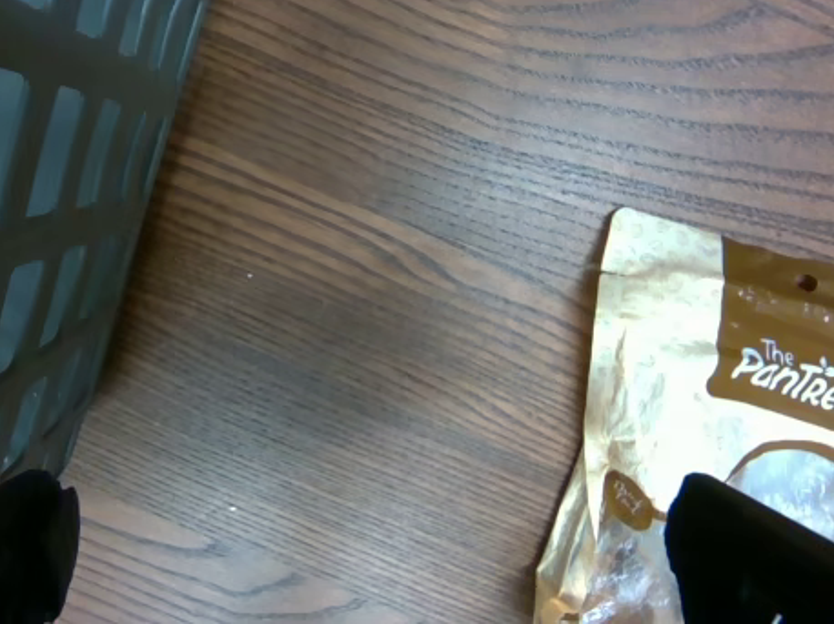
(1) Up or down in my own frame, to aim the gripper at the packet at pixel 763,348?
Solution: down
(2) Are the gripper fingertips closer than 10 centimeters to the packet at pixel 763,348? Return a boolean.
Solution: false
